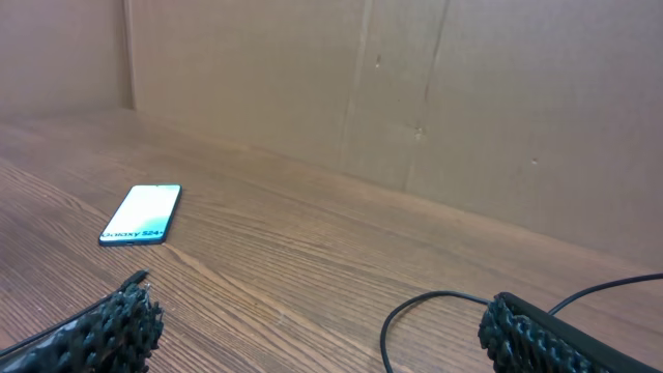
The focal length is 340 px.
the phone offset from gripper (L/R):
left 9.9 inches
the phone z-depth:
17.3 inches
